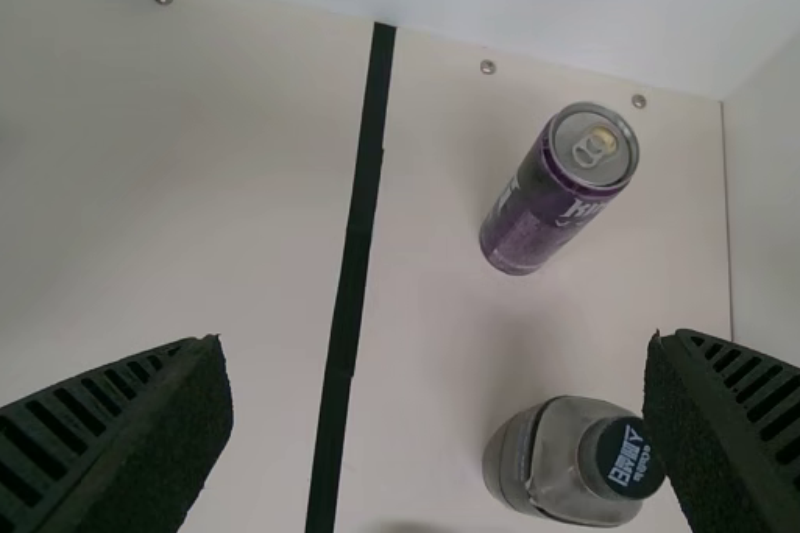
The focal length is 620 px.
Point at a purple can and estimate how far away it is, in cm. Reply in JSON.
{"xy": [582, 159], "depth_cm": 33.6}
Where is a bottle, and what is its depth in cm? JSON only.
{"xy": [571, 460], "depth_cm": 30.5}
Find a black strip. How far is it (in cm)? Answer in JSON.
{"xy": [343, 346], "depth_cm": 42.8}
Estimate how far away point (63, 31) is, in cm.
43.6
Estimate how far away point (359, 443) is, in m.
0.415
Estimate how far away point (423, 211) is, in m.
0.469
